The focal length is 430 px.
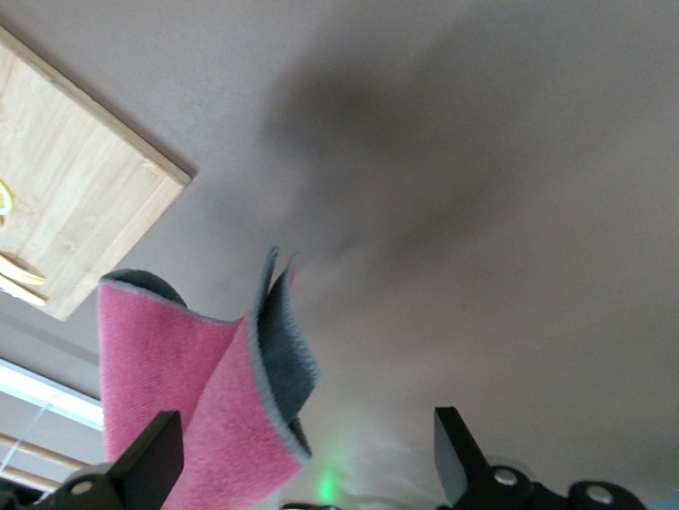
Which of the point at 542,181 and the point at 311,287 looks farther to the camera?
the point at 311,287

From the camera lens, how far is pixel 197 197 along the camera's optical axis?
413 millimetres

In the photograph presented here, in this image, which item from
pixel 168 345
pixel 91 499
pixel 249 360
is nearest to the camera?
pixel 91 499

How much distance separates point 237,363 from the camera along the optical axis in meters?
0.199

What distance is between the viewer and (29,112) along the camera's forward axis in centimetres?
35.9

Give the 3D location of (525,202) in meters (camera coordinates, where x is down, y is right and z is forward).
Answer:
(-0.045, 0.158, 0.363)

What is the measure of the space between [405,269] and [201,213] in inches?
8.38

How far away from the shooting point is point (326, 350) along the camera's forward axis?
1.811 feet

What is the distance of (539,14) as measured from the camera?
10.68 inches

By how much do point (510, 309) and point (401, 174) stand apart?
20.1 centimetres

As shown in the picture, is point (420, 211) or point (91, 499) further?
point (420, 211)

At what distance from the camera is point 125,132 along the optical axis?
368 millimetres

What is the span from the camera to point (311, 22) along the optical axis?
0.966 ft

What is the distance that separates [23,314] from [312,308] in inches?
16.60

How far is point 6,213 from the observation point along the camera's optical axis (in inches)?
17.38

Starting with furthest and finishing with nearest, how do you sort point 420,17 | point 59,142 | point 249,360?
point 59,142
point 420,17
point 249,360

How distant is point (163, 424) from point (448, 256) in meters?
0.328

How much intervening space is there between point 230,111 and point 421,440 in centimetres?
57.4

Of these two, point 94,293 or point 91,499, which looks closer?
point 91,499

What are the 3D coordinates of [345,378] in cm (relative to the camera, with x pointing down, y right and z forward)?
(17.0, 0.8, 58.8)

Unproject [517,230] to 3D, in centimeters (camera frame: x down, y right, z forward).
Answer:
(-2.2, 16.0, 38.3)

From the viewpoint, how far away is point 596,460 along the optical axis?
2.115ft

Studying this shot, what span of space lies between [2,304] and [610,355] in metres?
0.777
